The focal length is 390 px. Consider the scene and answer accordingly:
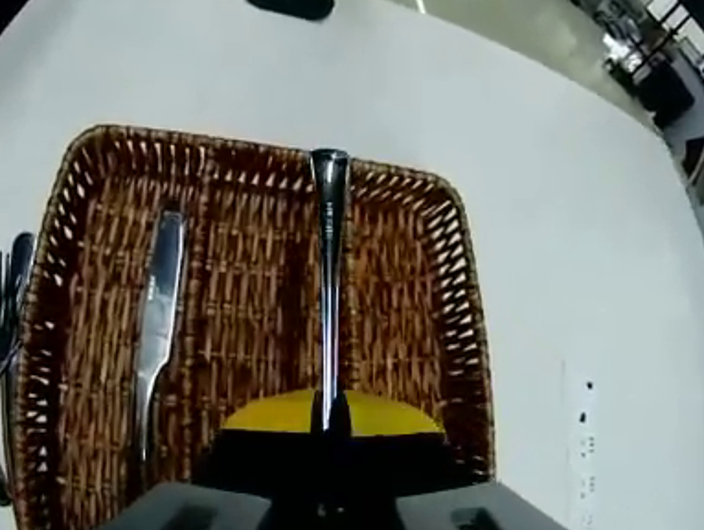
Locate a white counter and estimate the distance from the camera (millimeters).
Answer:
(267, 56), 310 millimeters

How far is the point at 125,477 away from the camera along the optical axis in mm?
165

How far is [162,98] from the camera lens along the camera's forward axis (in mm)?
260

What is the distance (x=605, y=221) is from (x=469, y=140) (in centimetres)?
21.8

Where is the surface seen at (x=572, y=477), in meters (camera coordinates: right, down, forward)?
(0.200, 0.195, 0.271)

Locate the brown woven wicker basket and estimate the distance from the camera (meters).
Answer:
[442, 295], 0.268 meters

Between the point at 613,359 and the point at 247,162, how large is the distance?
1.291 ft

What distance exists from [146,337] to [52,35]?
1.003 feet

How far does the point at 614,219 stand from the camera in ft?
1.378

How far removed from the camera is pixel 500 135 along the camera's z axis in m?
0.383

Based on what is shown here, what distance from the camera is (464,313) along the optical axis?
242 mm

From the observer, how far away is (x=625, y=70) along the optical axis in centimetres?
291.6

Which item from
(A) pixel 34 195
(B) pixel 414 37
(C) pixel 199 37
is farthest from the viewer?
(B) pixel 414 37

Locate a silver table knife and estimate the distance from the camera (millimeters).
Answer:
[157,322], 202 millimeters

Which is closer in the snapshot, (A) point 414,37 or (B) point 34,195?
(B) point 34,195

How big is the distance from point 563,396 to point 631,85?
427.8 centimetres

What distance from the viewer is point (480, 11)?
224.4 centimetres

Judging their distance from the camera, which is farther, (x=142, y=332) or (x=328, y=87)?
(x=328, y=87)

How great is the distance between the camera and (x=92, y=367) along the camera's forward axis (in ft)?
0.591

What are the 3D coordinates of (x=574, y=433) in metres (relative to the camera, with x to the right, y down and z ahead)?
(0.202, 0.156, 0.286)
